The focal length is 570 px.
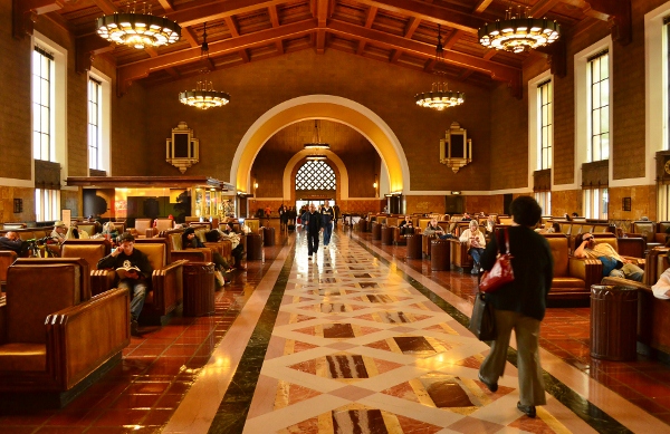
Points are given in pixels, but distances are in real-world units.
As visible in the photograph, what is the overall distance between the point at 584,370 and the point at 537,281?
4.95 ft

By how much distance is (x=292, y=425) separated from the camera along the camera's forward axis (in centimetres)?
335

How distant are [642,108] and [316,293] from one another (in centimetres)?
977

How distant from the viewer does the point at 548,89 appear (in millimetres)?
19891

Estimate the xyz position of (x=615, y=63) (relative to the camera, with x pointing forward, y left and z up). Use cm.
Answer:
(1461, -717, 393)

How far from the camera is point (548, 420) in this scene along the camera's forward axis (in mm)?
3428

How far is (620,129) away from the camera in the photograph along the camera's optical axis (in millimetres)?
14500

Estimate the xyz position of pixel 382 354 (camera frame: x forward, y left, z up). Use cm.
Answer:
(495, -41, -119)

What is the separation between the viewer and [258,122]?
2408 cm

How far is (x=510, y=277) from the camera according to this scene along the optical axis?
3424mm

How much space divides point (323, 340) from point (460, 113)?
832 inches

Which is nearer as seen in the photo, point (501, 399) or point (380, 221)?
point (501, 399)

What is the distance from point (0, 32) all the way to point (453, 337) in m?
12.0

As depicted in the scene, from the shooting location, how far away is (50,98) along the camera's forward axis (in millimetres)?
15703

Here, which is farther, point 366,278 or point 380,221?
point 380,221

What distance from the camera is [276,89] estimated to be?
79.3 feet

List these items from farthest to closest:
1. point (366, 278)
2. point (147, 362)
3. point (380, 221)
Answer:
point (380, 221)
point (366, 278)
point (147, 362)

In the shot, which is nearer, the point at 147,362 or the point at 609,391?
the point at 609,391

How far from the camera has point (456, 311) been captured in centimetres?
688

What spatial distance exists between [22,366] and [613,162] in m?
14.7

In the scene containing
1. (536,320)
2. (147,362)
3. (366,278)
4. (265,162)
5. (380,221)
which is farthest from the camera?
(265,162)

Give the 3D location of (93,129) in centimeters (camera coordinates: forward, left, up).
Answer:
(1900, 802, 289)

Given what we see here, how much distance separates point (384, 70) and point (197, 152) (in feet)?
28.4
